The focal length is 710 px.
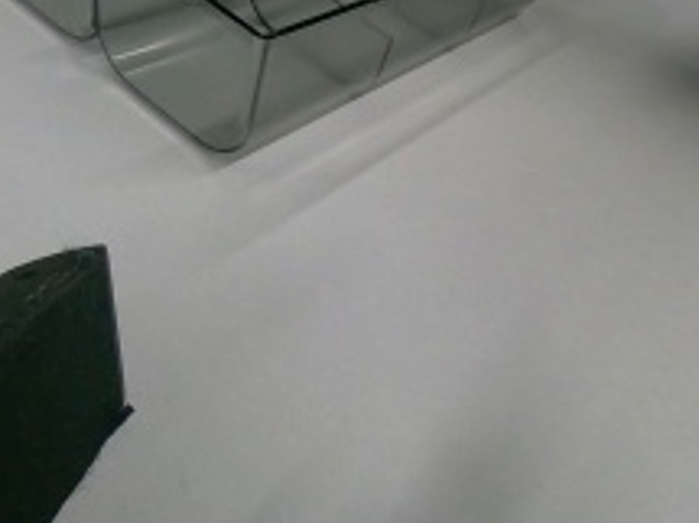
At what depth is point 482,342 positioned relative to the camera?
183 millimetres

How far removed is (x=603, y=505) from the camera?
0.161m

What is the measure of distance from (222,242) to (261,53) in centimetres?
4.9

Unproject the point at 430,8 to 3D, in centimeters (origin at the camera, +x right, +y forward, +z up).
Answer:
(2.7, 22.6, 8.3)

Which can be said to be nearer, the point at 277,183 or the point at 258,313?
the point at 258,313

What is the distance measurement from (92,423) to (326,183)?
13.0cm

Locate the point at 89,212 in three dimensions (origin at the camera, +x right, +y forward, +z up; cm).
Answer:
(-6.4, 17.8, 1.2)

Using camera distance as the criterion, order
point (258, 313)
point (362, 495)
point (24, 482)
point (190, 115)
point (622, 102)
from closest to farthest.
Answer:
point (24, 482)
point (362, 495)
point (258, 313)
point (190, 115)
point (622, 102)

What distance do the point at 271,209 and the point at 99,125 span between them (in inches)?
2.11

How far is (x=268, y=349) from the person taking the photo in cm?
16.6

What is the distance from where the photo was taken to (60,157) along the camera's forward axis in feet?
0.616

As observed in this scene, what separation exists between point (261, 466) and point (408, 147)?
0.390ft

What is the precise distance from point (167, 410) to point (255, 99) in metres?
0.079

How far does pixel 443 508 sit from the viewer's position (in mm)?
151

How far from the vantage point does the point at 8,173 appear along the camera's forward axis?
18.0 centimetres

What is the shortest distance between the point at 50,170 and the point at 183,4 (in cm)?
5.4

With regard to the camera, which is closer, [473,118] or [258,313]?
[258,313]

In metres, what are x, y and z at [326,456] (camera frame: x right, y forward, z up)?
(-0.004, 0.153, -0.041)

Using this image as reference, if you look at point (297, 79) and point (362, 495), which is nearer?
point (362, 495)

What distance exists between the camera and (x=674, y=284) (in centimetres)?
21.8

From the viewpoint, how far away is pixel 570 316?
0.197 meters

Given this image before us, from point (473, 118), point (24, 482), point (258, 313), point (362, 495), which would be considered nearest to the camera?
point (24, 482)

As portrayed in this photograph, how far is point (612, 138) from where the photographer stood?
0.266 metres
